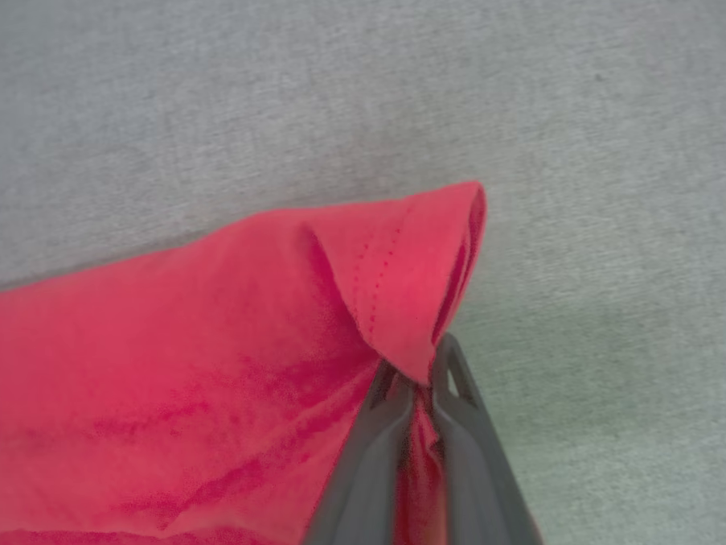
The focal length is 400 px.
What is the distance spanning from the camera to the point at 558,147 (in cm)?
15.5

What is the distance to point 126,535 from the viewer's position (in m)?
0.147

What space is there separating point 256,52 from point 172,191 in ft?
0.236

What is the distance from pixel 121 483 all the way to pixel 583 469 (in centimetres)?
16.6

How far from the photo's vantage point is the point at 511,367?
145mm

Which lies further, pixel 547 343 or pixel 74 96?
pixel 74 96

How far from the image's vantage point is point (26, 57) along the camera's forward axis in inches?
8.03

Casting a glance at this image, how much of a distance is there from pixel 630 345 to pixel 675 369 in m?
0.019

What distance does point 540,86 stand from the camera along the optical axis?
0.525 ft

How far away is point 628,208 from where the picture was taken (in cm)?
14.6

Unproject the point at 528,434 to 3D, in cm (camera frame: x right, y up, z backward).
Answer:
(6.3, -6.1, -14.2)

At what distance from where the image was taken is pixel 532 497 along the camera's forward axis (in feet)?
0.463

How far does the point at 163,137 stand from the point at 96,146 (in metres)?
0.032

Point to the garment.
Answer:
(181,391)

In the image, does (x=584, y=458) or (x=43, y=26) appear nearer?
(x=584, y=458)

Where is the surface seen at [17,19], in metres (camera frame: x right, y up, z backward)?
(-0.173, 0.127, -0.211)

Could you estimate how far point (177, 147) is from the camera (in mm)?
180
